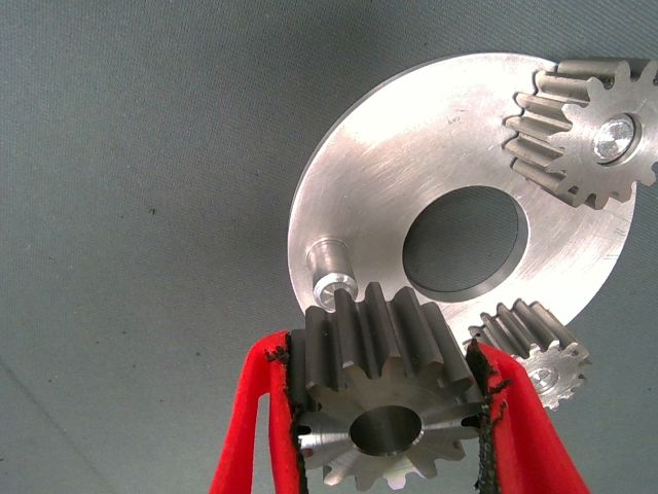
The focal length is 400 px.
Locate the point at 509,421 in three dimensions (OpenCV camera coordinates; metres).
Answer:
(0.032, 0.032, 0.074)

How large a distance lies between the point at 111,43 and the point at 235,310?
0.105m

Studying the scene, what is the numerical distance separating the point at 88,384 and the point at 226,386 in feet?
0.202

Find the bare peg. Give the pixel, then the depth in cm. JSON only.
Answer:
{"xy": [331, 276], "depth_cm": 12.6}

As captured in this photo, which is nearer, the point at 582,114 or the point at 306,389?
the point at 306,389

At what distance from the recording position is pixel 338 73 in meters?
0.131

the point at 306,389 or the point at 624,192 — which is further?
the point at 624,192

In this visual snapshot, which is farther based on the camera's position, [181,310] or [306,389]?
[181,310]

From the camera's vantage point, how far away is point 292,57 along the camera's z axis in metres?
0.127

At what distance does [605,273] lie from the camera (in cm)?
17.7

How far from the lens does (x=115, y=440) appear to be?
0.202 m

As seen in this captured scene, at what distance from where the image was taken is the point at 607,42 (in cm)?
13.6

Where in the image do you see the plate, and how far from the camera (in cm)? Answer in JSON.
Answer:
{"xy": [411, 134], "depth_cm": 13.6}

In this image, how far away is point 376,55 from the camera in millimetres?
129

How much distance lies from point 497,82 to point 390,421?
11.1 centimetres

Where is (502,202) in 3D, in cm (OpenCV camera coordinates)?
(6.5, -2.0, 15.7)

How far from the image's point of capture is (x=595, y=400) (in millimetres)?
232

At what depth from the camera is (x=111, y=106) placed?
0.421ft

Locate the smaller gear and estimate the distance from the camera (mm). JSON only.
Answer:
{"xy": [380, 412], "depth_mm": 86}

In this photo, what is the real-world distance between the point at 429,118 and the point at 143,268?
0.396ft
